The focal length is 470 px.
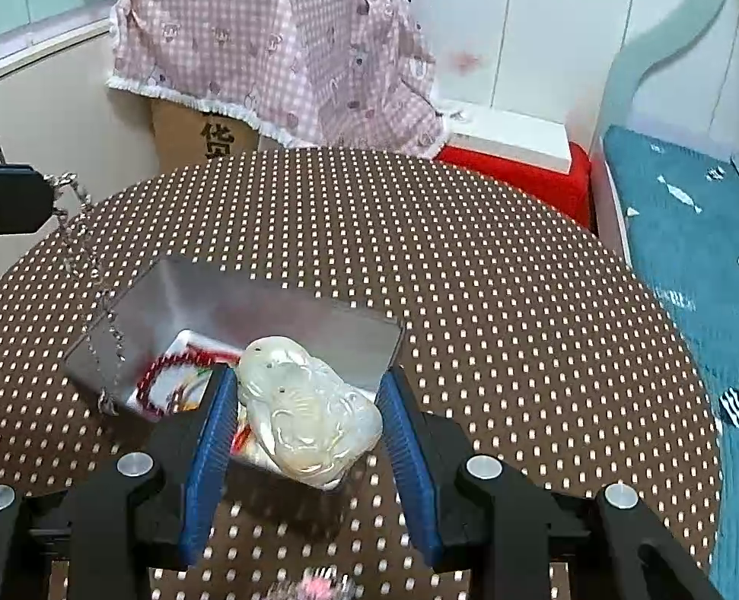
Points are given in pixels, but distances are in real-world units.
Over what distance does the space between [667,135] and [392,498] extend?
1605 millimetres

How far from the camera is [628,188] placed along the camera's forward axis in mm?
1072

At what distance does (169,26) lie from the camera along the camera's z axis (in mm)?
871

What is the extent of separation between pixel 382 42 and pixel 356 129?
0.264 metres

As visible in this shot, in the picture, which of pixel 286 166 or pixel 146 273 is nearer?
pixel 146 273

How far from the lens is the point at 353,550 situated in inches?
8.09

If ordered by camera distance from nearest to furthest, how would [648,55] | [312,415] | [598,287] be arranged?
[312,415]
[598,287]
[648,55]

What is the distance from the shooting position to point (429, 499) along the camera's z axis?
0.243 ft

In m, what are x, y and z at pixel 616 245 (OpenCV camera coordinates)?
(0.592, -0.117, 1.003)

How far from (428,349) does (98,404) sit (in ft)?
0.649

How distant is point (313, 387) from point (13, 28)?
3.637ft

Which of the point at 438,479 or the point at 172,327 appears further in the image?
the point at 172,327

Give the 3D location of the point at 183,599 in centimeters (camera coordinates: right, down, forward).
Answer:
(-8.0, 14.3, 17.4)

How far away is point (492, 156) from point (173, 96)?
0.883 m

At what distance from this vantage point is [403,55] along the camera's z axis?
1192 millimetres

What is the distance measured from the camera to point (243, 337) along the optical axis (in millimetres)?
271

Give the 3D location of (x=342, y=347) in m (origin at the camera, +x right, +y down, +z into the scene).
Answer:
(-0.014, 0.025, 0.248)

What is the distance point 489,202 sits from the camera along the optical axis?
43.4cm

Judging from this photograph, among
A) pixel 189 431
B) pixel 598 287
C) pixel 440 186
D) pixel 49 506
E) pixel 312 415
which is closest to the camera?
pixel 49 506

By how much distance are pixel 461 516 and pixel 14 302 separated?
367 millimetres

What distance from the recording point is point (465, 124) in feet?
4.417

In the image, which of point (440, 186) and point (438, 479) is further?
point (440, 186)

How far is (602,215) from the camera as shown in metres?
1.172
